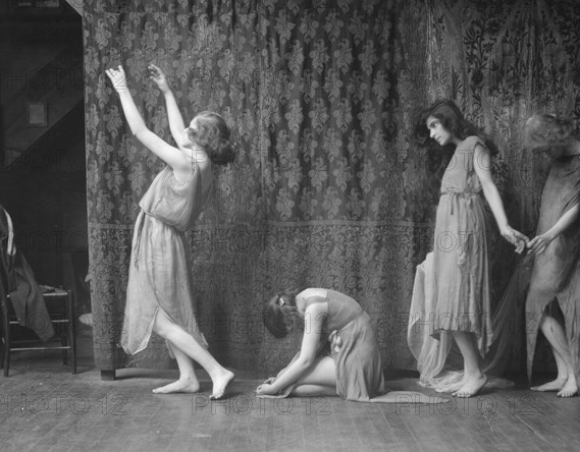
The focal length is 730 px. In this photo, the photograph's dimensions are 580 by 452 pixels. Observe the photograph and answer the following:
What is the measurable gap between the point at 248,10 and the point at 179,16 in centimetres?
45

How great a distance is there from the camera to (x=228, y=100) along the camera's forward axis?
15.7ft

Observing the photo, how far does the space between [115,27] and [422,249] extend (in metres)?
2.46

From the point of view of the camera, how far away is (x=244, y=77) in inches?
188

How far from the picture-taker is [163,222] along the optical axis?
463 centimetres

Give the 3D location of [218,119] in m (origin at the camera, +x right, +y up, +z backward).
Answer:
(-0.45, 0.68, -4.63)

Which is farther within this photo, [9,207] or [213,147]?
[9,207]

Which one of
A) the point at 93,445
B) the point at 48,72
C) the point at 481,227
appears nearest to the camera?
the point at 93,445

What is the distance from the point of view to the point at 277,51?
4.77 m

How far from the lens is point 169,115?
4.62 m

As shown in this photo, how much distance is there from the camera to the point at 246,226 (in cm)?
482

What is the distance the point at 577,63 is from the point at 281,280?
2391mm

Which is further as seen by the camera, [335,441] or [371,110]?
[371,110]

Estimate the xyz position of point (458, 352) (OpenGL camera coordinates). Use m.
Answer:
(1.11, -0.84, -4.82)

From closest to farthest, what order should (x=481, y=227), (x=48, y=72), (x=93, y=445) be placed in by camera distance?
(x=93, y=445) < (x=481, y=227) < (x=48, y=72)

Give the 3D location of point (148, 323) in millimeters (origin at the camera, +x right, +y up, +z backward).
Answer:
(-897, -616, -4633)

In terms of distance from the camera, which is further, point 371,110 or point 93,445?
point 371,110

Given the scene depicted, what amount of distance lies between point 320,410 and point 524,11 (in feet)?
9.38

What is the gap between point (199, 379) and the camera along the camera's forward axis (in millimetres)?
4849

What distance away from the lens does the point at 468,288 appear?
14.7 ft

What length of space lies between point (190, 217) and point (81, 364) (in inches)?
62.0

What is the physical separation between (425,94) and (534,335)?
1.69m

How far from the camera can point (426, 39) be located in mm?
4778
